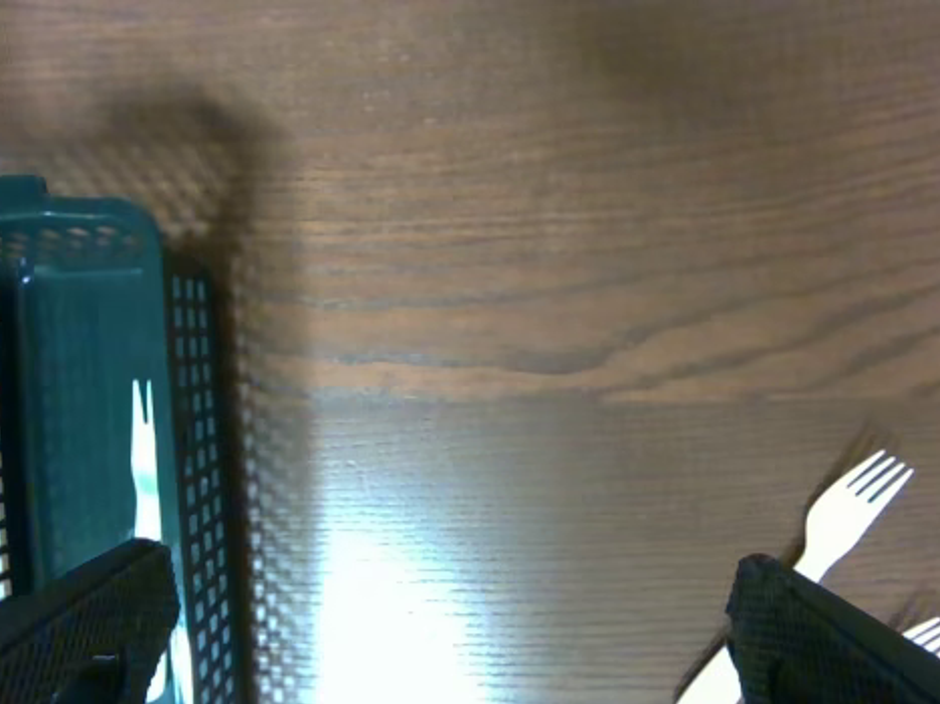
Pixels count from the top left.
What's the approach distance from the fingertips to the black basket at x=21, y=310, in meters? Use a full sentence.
Only counting the approach direction, the black basket at x=21, y=310 is forward of the fingertip plane by 0.226 meters.
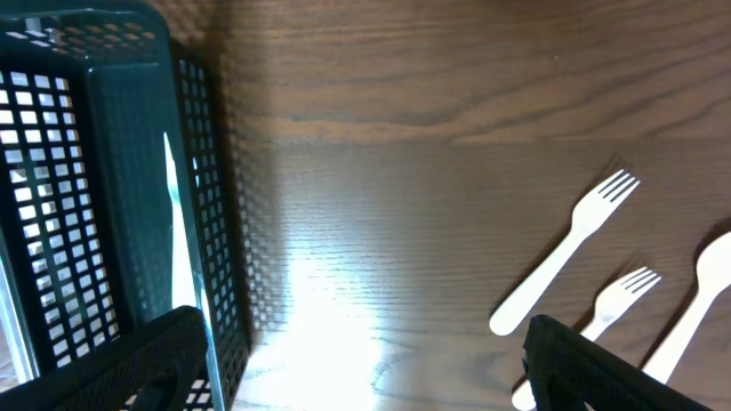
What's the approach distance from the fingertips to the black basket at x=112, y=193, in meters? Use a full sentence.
Only counting the approach direction, the black basket at x=112, y=193 is forward of the fingertip plane by 0.206 meters.
